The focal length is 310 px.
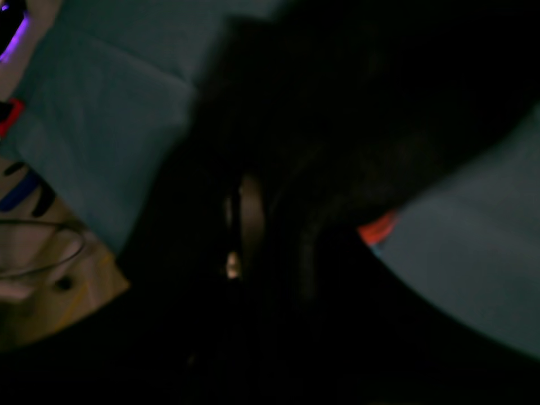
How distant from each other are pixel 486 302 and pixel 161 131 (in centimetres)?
27.8

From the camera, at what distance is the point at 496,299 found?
0.155m

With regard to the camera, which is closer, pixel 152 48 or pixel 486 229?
pixel 486 229

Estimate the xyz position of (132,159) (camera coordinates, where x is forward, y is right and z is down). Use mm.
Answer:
(301, -133, -42)

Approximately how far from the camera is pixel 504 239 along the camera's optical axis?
0.516 feet

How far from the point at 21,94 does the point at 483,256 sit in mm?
582

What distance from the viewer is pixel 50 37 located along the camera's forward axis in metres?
0.444

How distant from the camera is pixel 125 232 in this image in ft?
0.938

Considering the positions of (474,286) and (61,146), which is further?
(61,146)

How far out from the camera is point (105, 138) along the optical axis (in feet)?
1.072

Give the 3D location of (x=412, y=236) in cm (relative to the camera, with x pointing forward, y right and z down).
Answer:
(17.3, 8.0, 1.9)

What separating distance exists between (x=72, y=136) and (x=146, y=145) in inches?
5.01

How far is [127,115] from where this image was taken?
12.52 inches

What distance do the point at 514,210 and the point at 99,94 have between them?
1.298 ft

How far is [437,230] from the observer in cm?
17.0

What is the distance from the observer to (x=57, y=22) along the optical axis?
0.444 metres

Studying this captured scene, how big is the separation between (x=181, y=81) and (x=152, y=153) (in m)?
0.073

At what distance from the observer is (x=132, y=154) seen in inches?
11.89

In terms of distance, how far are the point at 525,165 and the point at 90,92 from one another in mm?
413

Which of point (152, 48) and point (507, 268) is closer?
point (507, 268)

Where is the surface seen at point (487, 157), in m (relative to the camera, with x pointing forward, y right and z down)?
(0.156, 0.111, -0.023)
